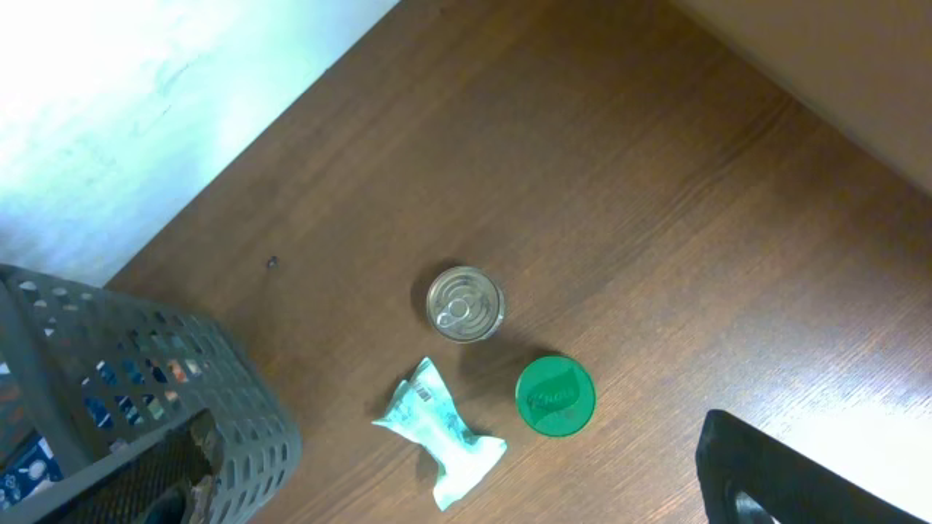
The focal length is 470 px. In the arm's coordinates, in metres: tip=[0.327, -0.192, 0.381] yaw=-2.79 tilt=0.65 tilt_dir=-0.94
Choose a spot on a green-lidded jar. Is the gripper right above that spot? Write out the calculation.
Green-lidded jar: at (555, 392)
Going straight down, the gripper lands at: (541, 372)
Offset right in the image ≈ 0.011 m
Offset up in the image ≈ -0.016 m
Image right, in the arm's axes = (cos(yaw), sin(yaw)) = (cos(-2.79), sin(-2.79)) = (-0.939, -0.344)
Image up, in the arm's axes = (-sin(yaw), cos(yaw)) = (0.344, -0.939)
Move = offset right * image right + offset up * image up = 0.011 * (-0.939, -0.344) + (-0.016) * (0.344, -0.939) = (-0.016, 0.011) m
Target = tip + move = (0.327, -0.192) + (-0.016, 0.011) = (0.311, -0.181) m
Length of the move = sqrt((-0.016)^2 + 0.011^2) = 0.019 m
Lined up (within 0.02 m)? 0.019 < 0.02, so yes
